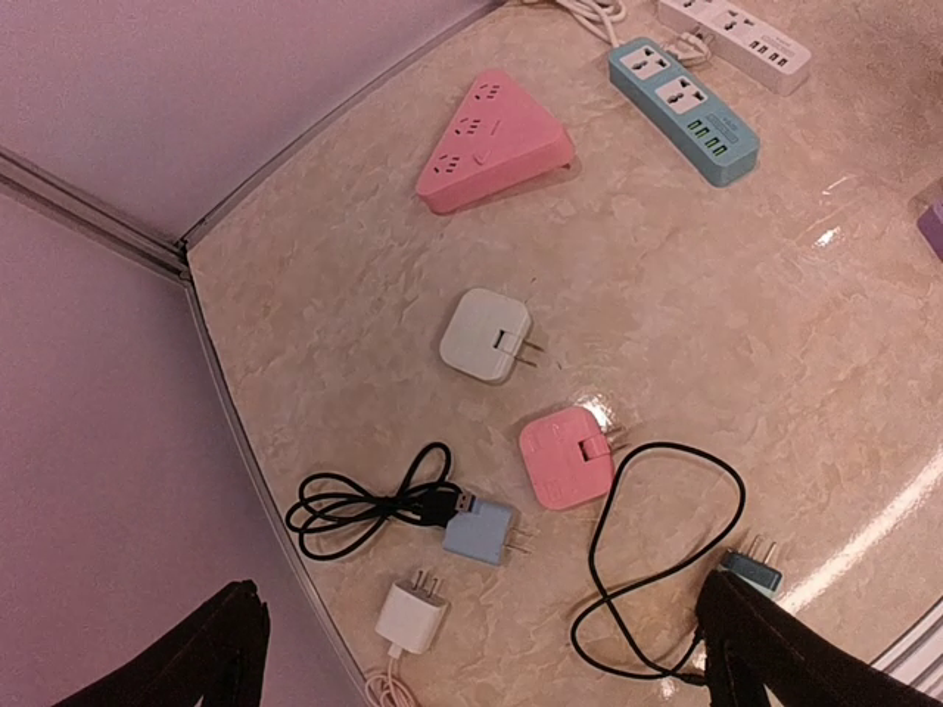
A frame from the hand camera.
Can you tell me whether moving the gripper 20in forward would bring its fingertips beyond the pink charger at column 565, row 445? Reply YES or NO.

YES

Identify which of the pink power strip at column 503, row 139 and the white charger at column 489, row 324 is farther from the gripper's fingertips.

The pink power strip

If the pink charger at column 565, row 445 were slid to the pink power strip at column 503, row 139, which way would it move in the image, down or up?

Up

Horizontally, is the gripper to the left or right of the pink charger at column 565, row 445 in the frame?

Left

